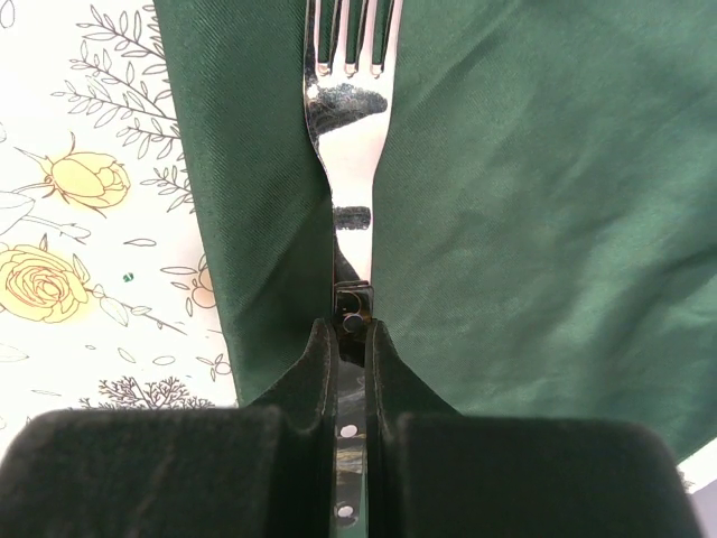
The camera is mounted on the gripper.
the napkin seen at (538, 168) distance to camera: 13.8 cm
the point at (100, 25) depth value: 10.3 cm
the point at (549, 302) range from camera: 16.5 cm
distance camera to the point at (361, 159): 12.0 cm
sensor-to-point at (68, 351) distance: 14.4 cm
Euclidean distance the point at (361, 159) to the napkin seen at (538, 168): 5.9 cm
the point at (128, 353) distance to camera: 14.8 cm
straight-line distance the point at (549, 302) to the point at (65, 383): 17.6 cm
